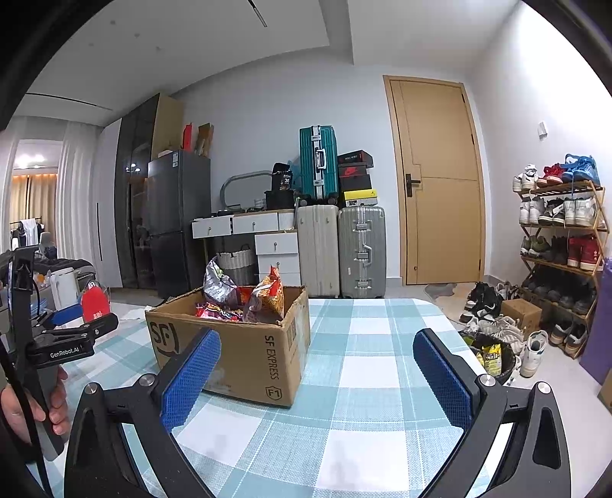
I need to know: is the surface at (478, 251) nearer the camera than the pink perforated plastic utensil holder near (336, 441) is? Not in this picture
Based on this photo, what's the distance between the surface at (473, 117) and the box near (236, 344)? 11.0 ft
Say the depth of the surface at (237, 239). 7.5 ft
